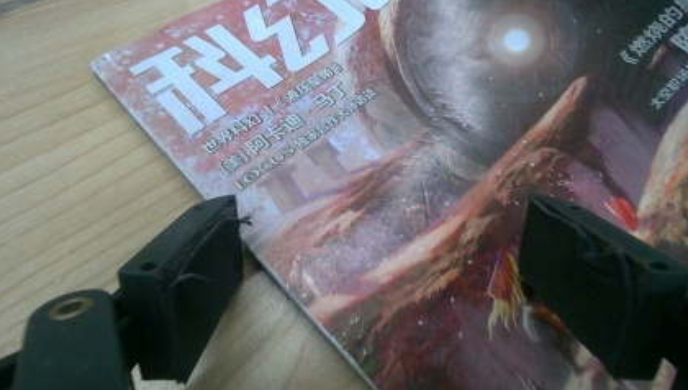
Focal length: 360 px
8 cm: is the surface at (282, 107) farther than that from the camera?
Yes.
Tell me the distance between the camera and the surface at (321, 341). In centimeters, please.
9.7 cm.
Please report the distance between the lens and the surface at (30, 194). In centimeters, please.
11.0 cm.
